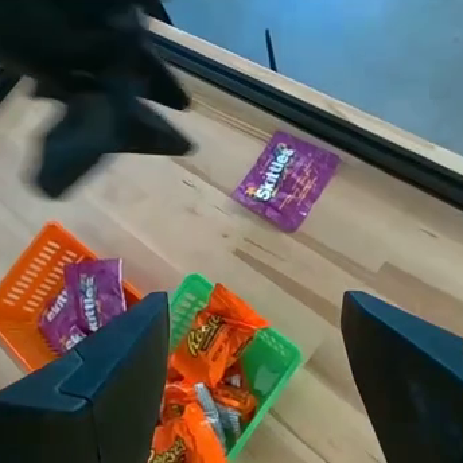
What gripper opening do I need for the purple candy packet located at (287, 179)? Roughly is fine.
Around 7 centimetres.
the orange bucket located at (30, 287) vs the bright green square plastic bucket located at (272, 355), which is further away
The orange bucket.
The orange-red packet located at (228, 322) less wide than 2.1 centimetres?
No.
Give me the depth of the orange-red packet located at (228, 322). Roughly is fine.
Around 33 centimetres.
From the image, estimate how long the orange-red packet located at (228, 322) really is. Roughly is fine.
Around 7 centimetres.
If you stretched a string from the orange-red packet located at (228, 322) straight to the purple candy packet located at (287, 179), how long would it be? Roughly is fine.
Around 16 centimetres.
